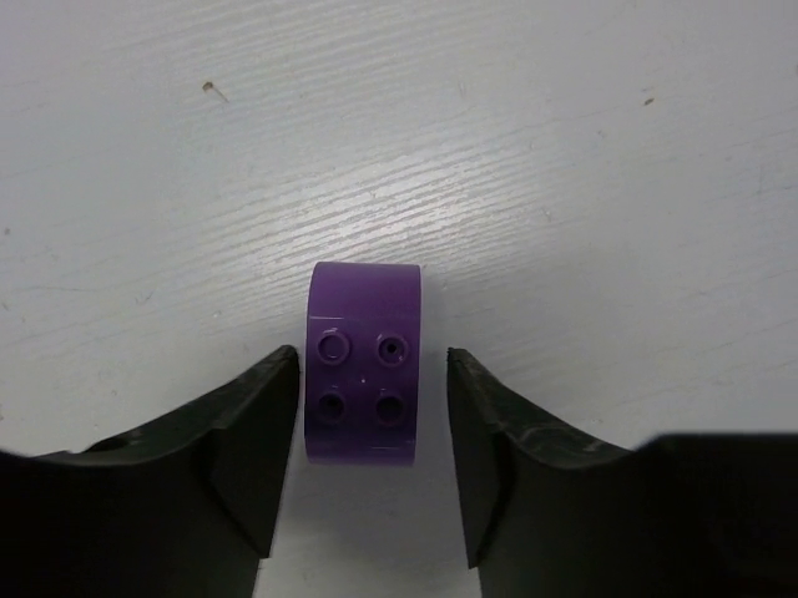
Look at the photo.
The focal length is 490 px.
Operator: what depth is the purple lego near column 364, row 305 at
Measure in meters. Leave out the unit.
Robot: 0.135
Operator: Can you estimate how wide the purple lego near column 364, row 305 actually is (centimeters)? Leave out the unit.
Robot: 3.1
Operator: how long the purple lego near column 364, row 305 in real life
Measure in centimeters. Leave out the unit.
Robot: 5.8
